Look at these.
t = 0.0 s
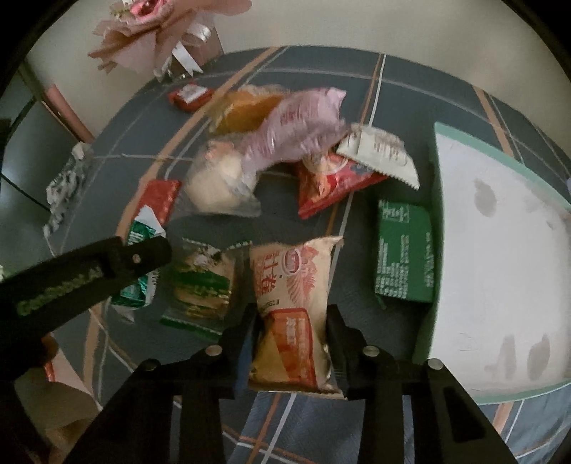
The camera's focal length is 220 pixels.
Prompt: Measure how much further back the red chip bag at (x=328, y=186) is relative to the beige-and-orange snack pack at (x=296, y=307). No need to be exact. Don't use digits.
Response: Four centimetres

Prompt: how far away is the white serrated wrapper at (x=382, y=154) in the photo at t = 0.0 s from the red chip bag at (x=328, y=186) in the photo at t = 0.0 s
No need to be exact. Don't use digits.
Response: Five centimetres

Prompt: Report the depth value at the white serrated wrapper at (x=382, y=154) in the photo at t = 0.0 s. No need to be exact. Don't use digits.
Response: Fourteen centimetres

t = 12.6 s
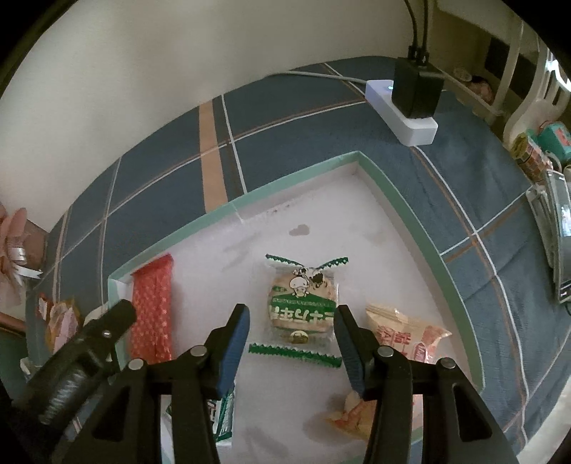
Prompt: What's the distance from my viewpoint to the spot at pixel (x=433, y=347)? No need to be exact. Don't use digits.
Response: Ten centimetres

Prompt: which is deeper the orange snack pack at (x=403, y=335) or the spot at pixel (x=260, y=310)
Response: The spot at pixel (x=260, y=310)

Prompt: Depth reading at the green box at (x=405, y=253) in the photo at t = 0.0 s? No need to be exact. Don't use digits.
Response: Twelve centimetres

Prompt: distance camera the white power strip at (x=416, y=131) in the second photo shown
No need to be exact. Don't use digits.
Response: Eighteen centimetres

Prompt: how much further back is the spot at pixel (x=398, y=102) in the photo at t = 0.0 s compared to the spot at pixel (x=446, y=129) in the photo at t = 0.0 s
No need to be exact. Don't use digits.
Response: Six centimetres

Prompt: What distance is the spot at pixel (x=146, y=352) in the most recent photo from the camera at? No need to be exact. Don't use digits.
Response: Fifteen centimetres

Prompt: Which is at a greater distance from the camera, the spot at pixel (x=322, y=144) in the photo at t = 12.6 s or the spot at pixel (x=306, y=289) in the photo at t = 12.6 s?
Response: The spot at pixel (x=322, y=144) in the photo at t = 12.6 s

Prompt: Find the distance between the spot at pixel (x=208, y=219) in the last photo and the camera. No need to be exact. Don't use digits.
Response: Nineteen centimetres

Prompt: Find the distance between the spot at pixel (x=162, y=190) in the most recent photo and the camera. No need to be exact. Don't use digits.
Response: Twenty-five centimetres

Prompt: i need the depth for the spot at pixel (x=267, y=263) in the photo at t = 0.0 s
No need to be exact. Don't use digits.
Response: Eleven centimetres

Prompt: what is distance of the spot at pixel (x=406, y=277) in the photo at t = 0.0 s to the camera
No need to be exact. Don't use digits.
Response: Eleven centimetres

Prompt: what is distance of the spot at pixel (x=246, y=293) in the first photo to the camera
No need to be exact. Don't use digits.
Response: Fifteen centimetres

